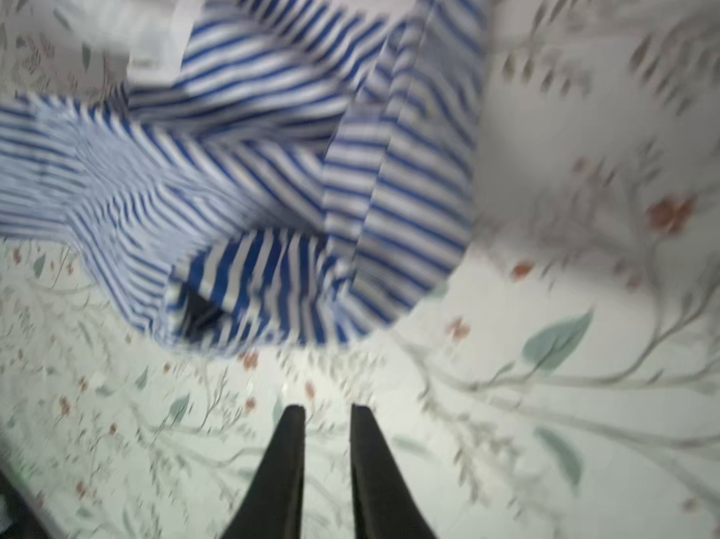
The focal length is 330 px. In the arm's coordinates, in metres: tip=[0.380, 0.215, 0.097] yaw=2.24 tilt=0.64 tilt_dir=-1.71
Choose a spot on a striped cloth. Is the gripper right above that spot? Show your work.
Striped cloth: pixel (258, 198)
Spot straight below the gripper: (403, 345)
Gap right in the picture ~ -0.061 m
Gap up in the picture ~ 0.069 m
Picture right, in the arm's axes = (cos(yaw), sin(yaw)) = (cos(2.24), sin(2.24)) = (-0.620, 0.784)
Picture up, in the arm's axes = (-sin(yaw), cos(yaw)) = (-0.784, -0.620)
Move = gap right * picture right + gap up * picture up = -0.061 * (-0.620, 0.784) + 0.069 * (-0.784, -0.620) = (-0.016, -0.091) m
Goal = tip + move = (0.380, 0.215) + (-0.016, -0.091) = (0.364, 0.124) m
Distance to move = sqrt((-0.016)**2 + (-0.091)**2) = 0.092 m
Lined up (within 0.02 m)? 0.092 >= 0.02, so no
